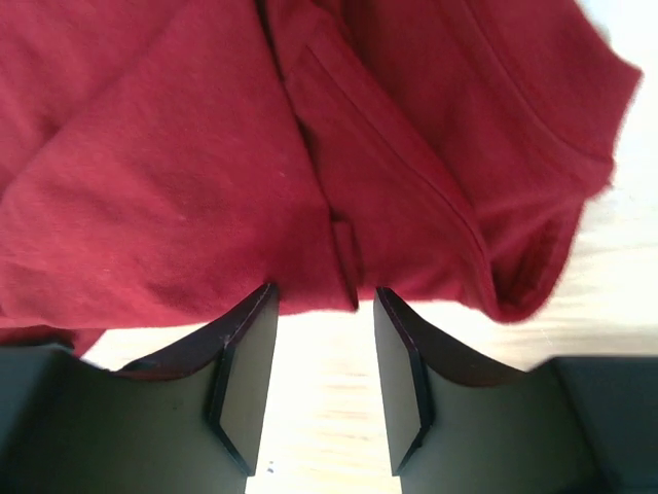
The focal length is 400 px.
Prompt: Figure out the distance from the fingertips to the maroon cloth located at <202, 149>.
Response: Something like 66 millimeters.

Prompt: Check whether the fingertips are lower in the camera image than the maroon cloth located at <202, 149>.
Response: Yes.

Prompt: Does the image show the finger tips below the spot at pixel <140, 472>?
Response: No.

